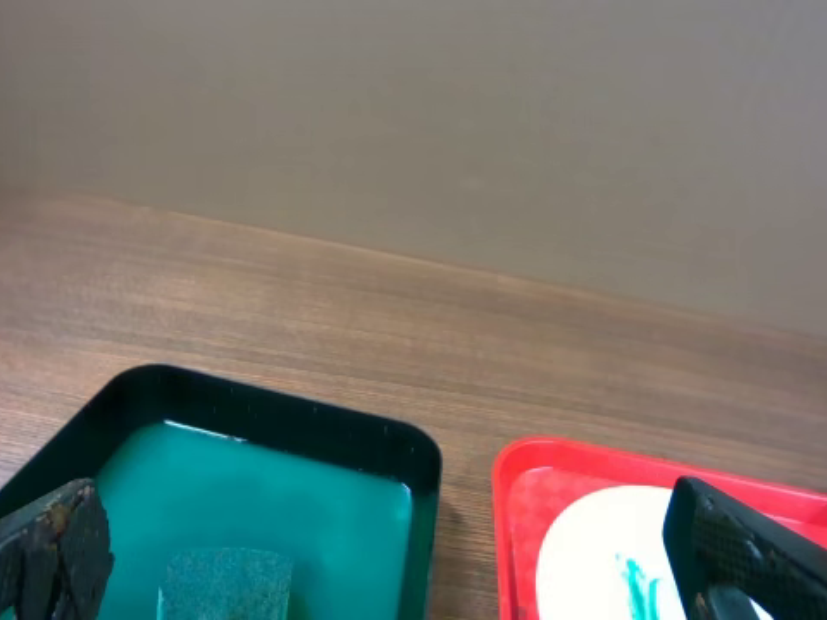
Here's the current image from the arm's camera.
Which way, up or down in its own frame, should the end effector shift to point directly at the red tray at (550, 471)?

Down.

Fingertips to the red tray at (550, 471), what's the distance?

28.9 cm.

